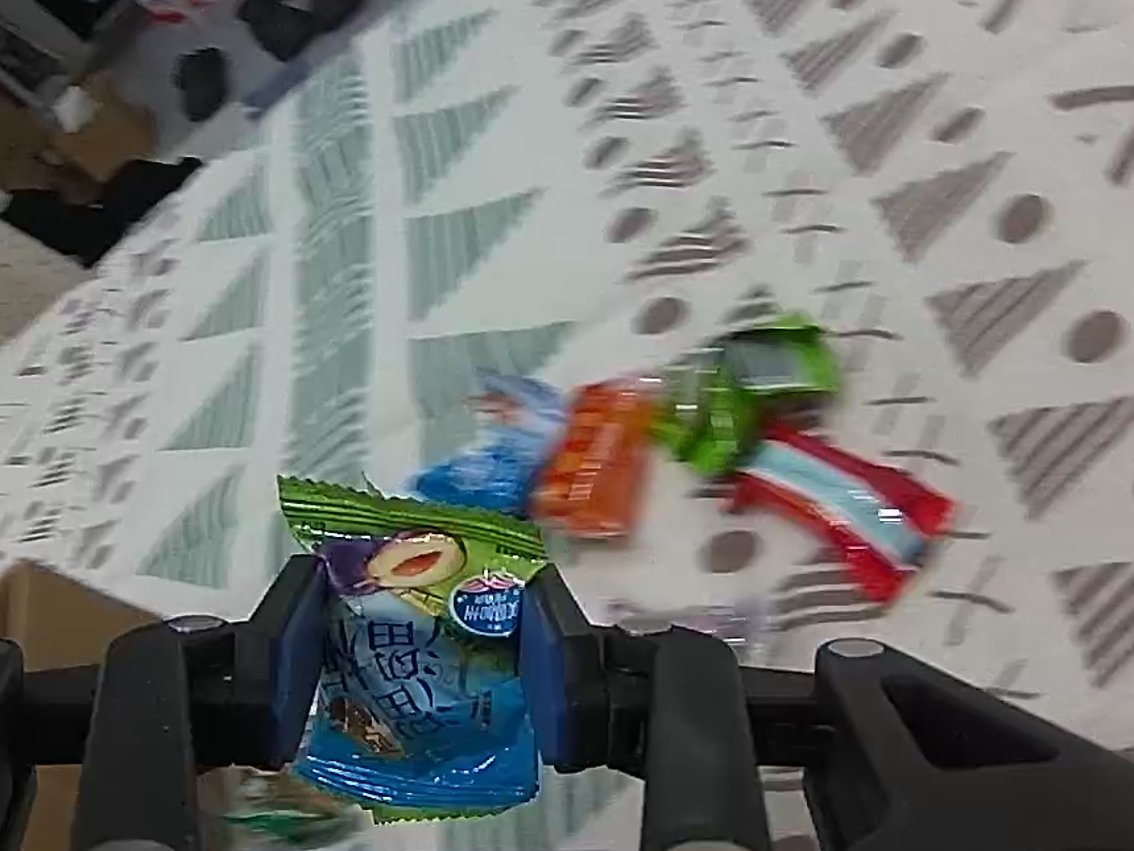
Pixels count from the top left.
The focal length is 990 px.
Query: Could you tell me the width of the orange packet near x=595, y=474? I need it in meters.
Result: 0.030 m.
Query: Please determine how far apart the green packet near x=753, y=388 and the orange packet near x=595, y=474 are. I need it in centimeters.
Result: 5.4 cm.
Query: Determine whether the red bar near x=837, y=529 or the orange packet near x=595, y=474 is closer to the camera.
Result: The red bar.
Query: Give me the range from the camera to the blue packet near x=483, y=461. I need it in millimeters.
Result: 315 mm.
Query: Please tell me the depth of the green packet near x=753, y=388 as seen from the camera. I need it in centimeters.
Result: 26.8 cm.
